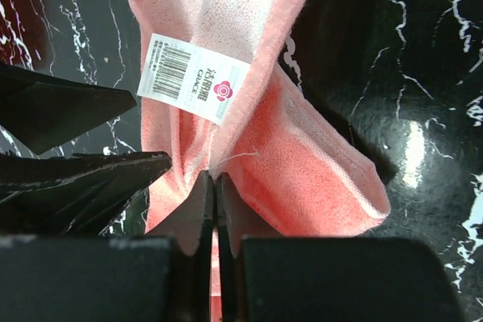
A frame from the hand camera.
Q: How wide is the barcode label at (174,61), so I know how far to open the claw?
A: 1.4 cm
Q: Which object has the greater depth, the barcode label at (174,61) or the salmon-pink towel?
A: The salmon-pink towel
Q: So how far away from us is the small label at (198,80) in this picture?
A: 15.5 cm
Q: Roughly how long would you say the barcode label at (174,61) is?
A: 2.2 cm
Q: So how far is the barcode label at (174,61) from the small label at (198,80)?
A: 1.5 cm
